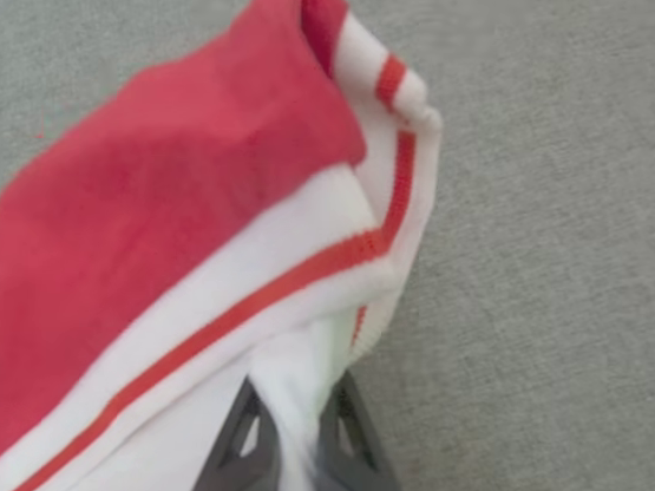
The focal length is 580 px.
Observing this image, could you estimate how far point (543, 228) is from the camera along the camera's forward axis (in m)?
0.182

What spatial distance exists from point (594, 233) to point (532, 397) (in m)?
0.055

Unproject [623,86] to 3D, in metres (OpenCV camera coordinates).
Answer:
(0.099, -0.053, 0.203)

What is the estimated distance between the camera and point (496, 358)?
16.5cm

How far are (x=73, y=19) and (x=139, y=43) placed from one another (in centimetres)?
4.0

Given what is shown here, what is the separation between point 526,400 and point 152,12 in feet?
0.684

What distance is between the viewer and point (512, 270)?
6.94 inches

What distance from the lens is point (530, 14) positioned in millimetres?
223

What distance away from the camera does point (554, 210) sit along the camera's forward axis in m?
0.185

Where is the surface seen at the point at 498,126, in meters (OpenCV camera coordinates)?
(0.057, -0.039, 0.200)

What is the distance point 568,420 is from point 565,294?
0.037 m

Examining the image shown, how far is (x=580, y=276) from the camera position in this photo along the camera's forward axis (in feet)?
0.571

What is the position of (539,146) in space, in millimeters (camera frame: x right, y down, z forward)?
(69, -32, 195)

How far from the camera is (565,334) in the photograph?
0.167 m

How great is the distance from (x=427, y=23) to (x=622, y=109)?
0.076 m

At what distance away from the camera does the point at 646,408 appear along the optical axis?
0.514 feet

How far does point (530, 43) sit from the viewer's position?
8.51 inches
